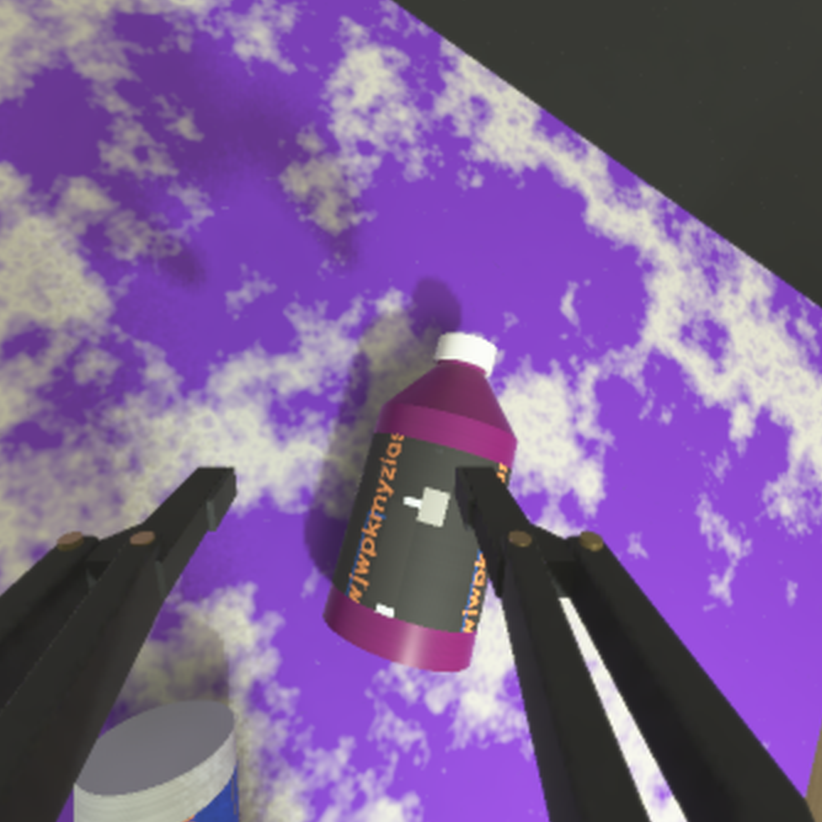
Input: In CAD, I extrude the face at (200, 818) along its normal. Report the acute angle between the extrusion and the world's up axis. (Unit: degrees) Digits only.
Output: 39
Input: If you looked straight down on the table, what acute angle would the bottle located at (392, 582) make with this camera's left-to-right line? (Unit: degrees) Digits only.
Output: 74
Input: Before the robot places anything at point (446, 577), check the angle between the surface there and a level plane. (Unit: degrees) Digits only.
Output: 5
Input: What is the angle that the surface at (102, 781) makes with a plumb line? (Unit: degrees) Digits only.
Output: 1
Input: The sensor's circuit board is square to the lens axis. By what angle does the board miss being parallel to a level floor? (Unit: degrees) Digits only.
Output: 18
